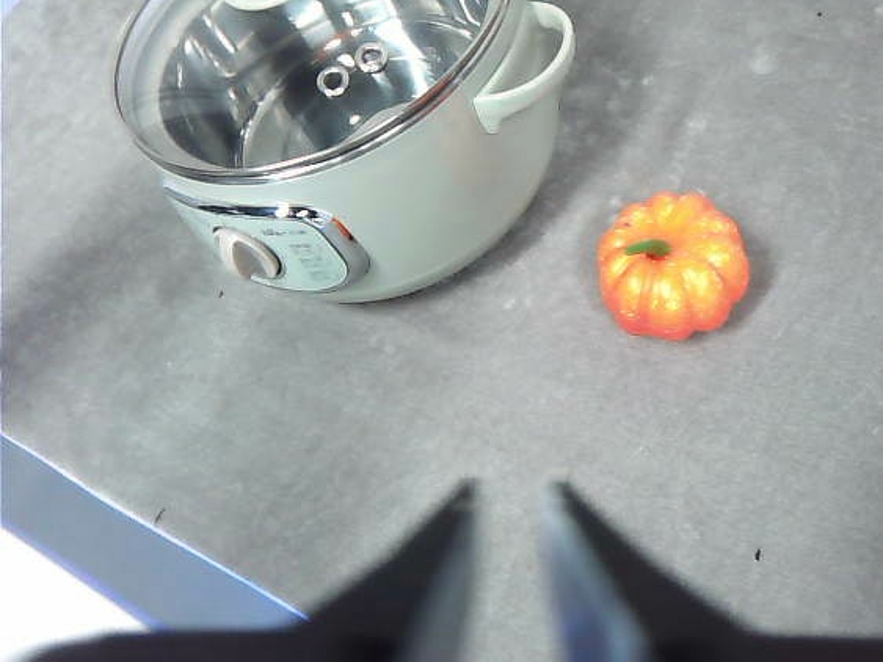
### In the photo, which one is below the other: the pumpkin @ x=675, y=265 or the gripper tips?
In the photo, the gripper tips are below the pumpkin @ x=675, y=265.

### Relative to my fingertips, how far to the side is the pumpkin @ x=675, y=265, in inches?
3.3 in to the right, roughly.

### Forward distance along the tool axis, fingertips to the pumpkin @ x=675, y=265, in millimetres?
243 mm.

